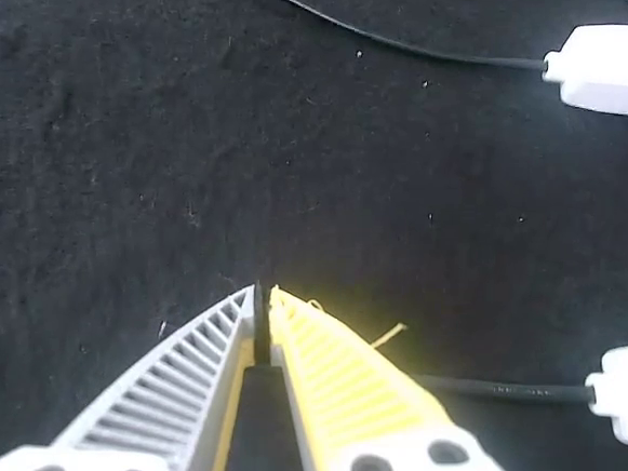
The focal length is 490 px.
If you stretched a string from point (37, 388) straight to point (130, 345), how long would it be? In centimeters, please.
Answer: approx 2.8 cm
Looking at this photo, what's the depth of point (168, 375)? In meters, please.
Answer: Estimated at 0.095 m.
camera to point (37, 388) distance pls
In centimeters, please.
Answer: 14.3 cm or so.
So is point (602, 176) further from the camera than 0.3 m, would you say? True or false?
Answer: False.
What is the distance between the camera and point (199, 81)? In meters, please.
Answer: It's about 0.189 m away.
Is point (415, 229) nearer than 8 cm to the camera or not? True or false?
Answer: False.
